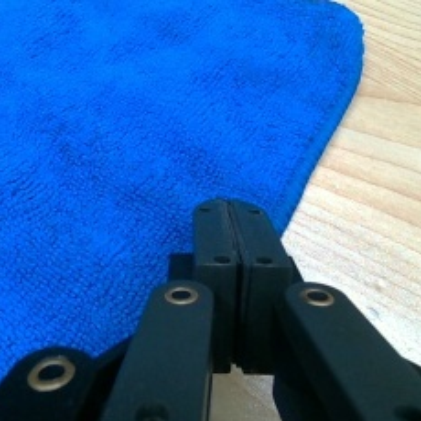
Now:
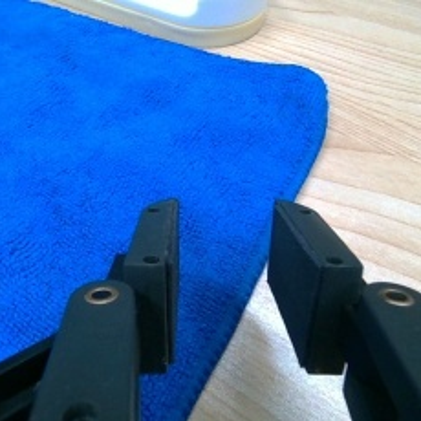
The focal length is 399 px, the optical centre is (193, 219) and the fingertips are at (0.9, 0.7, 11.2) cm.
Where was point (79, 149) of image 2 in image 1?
[88, 83]
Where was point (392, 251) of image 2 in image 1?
out of view
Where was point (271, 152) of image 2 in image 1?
[300, 96]
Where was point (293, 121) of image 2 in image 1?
[326, 63]
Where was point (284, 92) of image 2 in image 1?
[317, 31]
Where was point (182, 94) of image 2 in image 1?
[202, 28]
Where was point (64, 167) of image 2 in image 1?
[72, 102]
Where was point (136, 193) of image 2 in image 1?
[151, 133]
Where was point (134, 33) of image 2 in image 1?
out of view
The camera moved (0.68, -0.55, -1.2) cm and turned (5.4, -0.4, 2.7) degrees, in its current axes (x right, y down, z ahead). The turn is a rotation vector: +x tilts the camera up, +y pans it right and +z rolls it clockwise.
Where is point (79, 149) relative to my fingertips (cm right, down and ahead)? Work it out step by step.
In image 1: (88, 83)
Lens distortion: small
Without the rotation = (88, 83) rotated by (-5.4, 0.4, -2.7) degrees = (88, 129)
Shift in y = 129 - 149 = -20 px
Pixels from centre = 129 - 219 = -90 px
Depth = (focal length * move down - pixels from centre * move ahead) / shift = (399 * (-0.55) - (-90) * (-1.2)) / (-20) = (-219.45 - 108) / (-20) = -327.45 / (-20) = 16.4 cm
Right of the camera = (x - centre x) * depth / focal length = (79 - 193) * 16.4 / 399 = -4.7 cm
Down from the camera = (y - centre y) * depth / focal length = (149 - 219) * 16.4 / 399 = -2.9 cm
Offset = (right, down, depth) - fingertips = (-4.7, -2.9, 16.4) - (0.9, 0.7, 11.2) = (-5.6, -3.6, 5.2) cm
Between the fingers? no
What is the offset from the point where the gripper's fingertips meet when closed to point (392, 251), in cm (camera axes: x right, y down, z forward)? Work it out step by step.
In image 1: out of view, so can't triangulate
Depth by eye ≈ 13.6 cm
Right of the camera = (x - centre x) * depth / focal length = (392 - 193) * 13.6 / 399 = 6.8 cm
Down from the camera = (y - centre y) * depth / focal length = (251 - 219) * 13.6 / 399 = 1.1 cm
Offset = (right, down, depth) - fingertips = (6.8, 1.1, 13.6) - (0.9, 0.7, 11.2) = (5.9, 0.4, 2.4) cm
Between the fingers? no
